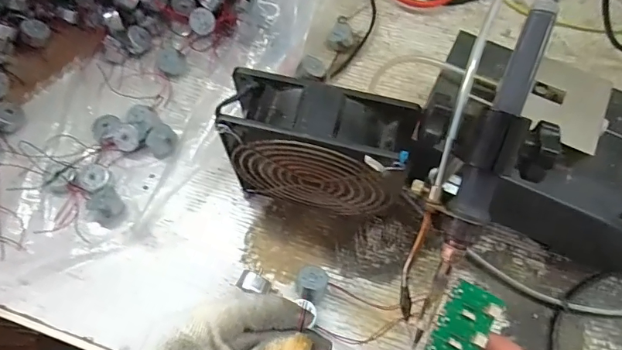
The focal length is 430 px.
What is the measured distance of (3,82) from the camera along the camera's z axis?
15.11 inches

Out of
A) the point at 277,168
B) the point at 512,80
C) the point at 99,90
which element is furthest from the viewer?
the point at 99,90

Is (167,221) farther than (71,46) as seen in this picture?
No

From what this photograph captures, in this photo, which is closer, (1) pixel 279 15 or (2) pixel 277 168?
(2) pixel 277 168

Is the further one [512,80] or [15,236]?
[15,236]

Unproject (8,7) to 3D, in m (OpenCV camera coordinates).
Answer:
(-0.277, -0.153, 0.394)

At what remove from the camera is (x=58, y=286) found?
0.33 meters

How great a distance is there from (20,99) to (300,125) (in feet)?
0.96

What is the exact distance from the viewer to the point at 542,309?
32.7 cm

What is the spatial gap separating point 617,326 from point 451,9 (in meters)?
0.32

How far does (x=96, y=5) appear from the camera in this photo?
0.40 m

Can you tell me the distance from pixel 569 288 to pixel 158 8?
431 mm

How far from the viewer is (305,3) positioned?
373 mm

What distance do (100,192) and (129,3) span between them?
0.18 meters

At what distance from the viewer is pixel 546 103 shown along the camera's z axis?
0.957 feet

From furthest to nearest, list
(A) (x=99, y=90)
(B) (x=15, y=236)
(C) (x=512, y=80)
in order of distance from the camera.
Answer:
(A) (x=99, y=90), (B) (x=15, y=236), (C) (x=512, y=80)

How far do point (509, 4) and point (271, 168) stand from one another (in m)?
0.33

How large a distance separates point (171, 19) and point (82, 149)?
151mm

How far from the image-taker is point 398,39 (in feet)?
1.41

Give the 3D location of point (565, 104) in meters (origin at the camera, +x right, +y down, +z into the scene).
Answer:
(0.171, -0.047, 0.288)

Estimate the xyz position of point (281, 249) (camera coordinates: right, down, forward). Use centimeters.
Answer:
(-2.4, 6.0, 34.4)

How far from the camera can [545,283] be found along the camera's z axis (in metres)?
0.33

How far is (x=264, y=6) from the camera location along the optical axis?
1.179ft
